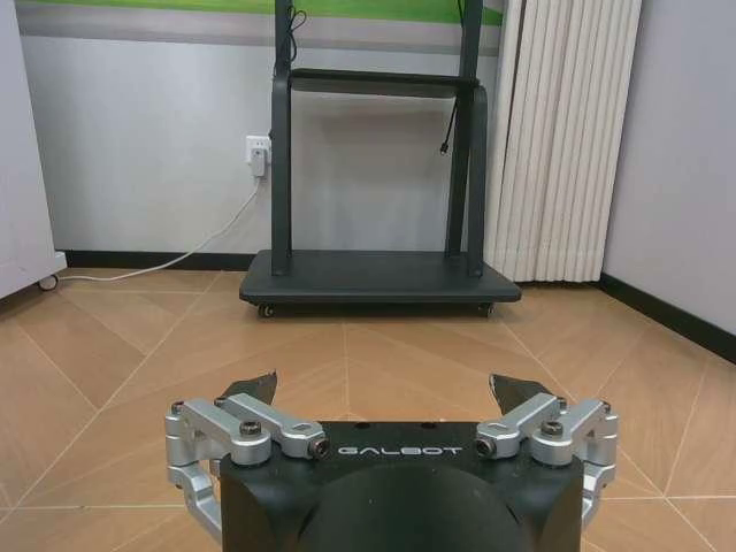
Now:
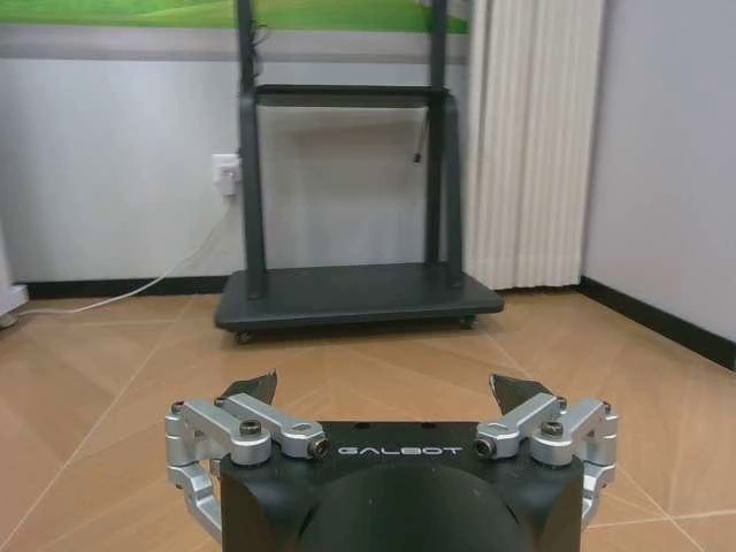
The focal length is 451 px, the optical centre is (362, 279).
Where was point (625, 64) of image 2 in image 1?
[660, 61]
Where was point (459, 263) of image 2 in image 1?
[480, 254]
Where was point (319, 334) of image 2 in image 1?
[338, 312]
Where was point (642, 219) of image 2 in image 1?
[667, 217]
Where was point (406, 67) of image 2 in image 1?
[438, 57]
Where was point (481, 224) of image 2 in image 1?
[503, 216]
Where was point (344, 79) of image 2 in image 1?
[376, 67]
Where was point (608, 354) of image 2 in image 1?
[622, 349]
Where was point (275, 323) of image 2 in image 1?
[297, 299]
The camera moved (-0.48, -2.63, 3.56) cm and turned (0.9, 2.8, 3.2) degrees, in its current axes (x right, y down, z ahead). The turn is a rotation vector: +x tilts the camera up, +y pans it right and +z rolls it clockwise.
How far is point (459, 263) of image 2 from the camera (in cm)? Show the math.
In image 1: (480, 254)
Lens distortion: small
Without the rotation = (480, 254) rotated by (-0.9, -2.8, -3.2) degrees = (455, 255)
Disparity in y = 255 - 263 = -8 px, too small to triangulate
Depth by eye ≈ 117.2 cm
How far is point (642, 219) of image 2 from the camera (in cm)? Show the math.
In image 1: (667, 217)
Lens distortion: small
Without the rotation = (667, 217) rotated by (-0.9, -2.8, -3.2) degrees = (632, 210)
Disparity in x = 632 - 642 = -10 px
Pixels from centre = 632 - 362 = 270 px
Depth = (focal length * move right - pixels from centre * move ahead) / disparity = (451 * (-0.48) - 270 * 3.56) / (-10) = (-216.48 - 961.2) / (-10) = -1177.68 / (-10) = 117.8 cm
